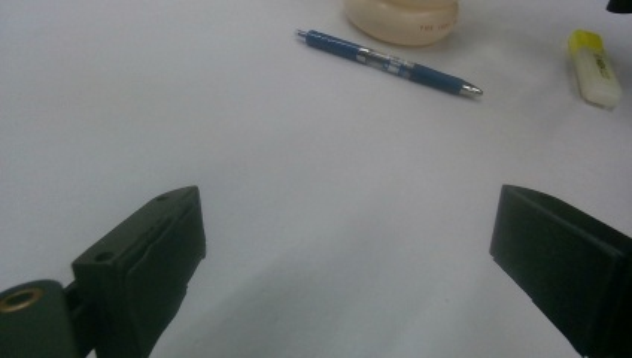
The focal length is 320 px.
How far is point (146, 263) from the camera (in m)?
0.064
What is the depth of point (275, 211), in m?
0.158
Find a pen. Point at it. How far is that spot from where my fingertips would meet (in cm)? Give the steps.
Where the fingertips would meet: at (343, 200), depth ≈ 11.4 cm
Pen: at (388, 61), depth ≈ 24.4 cm
Ahead = object depth − fingertip depth = 24.4 − 11.4 = 13.0 cm
Right of the fingertips ≈ 4.5 cm
Down from the fingertips ≈ -9.6 cm
Straight-line distance = √(ahead² + right² + down²) = √(13.0² + 4.5² + (-9.6)²) = 16.8 cm
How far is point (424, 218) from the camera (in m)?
0.167
